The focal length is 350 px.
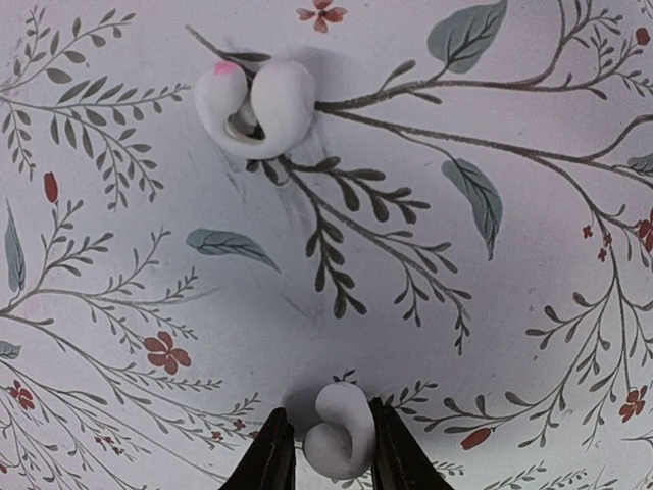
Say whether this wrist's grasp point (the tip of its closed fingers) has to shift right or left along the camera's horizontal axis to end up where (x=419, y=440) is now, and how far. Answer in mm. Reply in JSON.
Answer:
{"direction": "right", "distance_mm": 28}

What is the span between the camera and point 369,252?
0.278ft

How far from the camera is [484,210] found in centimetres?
8.3

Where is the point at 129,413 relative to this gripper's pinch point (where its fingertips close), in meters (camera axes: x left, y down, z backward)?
(0.069, 0.006, -0.002)

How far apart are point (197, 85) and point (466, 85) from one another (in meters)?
0.065

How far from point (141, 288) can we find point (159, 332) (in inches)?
0.54

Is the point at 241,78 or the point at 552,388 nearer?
the point at 241,78

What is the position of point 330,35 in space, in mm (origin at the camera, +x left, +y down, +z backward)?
(-1, -51, -75)

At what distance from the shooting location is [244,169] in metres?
0.082

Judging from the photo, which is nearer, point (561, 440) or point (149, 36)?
point (149, 36)

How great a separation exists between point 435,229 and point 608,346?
8.2 cm

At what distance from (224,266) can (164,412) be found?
5.6 centimetres

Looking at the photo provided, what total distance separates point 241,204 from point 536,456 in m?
0.136

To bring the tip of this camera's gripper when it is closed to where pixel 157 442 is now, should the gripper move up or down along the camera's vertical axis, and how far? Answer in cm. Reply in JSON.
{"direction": "down", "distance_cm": 1.7}

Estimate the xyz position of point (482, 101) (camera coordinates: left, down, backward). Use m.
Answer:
(-0.039, -0.036, -0.078)

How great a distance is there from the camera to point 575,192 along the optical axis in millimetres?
81

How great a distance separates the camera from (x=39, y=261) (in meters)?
0.086

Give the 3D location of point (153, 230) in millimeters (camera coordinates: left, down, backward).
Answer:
(46, -3, -84)

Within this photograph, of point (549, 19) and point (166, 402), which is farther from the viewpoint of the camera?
point (166, 402)

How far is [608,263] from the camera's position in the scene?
0.085 metres

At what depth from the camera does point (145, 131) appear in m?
0.080

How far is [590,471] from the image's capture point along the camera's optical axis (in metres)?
0.102

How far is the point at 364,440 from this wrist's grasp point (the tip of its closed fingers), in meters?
0.014

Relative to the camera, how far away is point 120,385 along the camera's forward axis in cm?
9.3

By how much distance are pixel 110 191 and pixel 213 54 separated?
4.6cm
